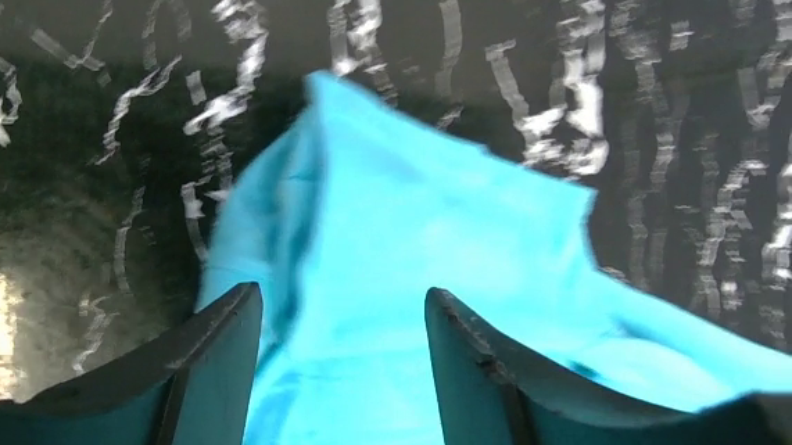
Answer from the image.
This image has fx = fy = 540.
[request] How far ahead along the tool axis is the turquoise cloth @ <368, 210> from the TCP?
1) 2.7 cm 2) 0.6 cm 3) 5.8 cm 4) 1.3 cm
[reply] 3
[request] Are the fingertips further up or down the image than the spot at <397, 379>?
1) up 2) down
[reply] 1
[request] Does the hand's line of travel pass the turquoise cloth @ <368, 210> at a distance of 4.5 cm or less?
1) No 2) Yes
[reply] 2
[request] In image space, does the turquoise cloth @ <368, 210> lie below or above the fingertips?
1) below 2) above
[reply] 2
